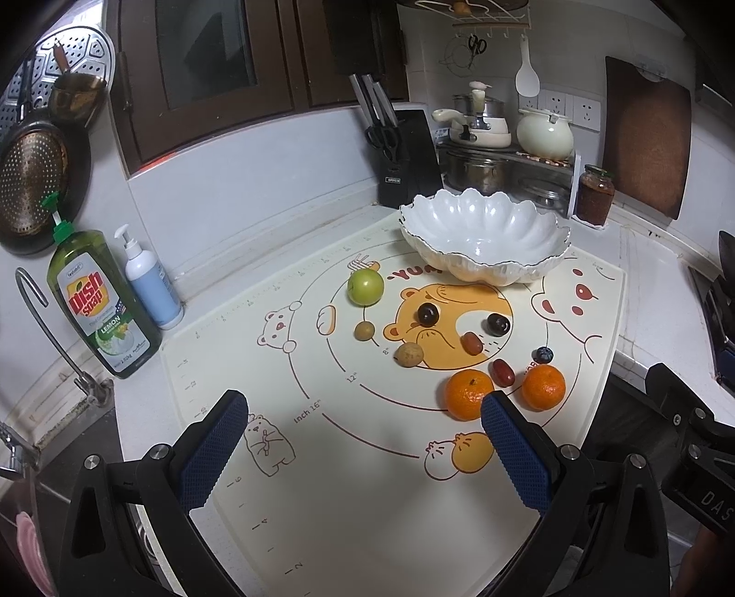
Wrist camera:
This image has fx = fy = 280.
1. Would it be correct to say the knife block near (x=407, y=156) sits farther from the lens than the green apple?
Yes.
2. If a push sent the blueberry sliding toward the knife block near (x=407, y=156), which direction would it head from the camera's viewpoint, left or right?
Left.
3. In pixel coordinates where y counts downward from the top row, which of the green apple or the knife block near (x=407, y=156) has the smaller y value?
The knife block.
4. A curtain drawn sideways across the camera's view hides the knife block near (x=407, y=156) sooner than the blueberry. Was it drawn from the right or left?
Left.
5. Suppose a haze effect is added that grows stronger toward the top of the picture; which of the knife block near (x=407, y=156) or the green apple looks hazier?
The knife block.
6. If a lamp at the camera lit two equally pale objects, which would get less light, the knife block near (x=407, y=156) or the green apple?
The knife block.
